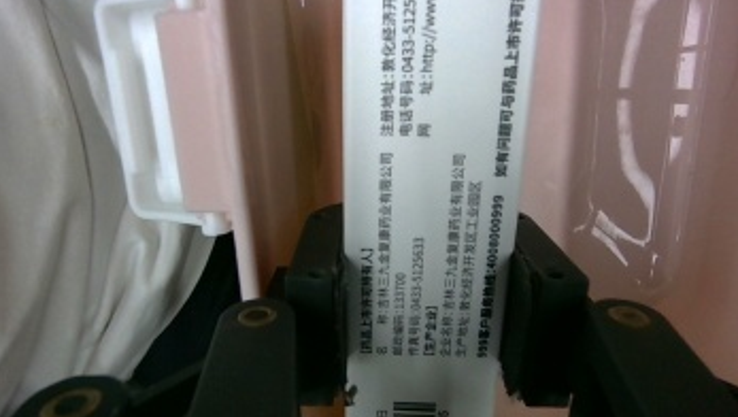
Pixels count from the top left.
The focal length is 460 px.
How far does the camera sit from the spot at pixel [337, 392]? 80mm
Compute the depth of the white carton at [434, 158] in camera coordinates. 75mm
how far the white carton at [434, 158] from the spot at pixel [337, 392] 44mm
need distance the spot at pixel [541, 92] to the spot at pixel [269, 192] 142mm
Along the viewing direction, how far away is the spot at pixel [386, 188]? 77mm
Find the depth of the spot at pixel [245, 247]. 80mm
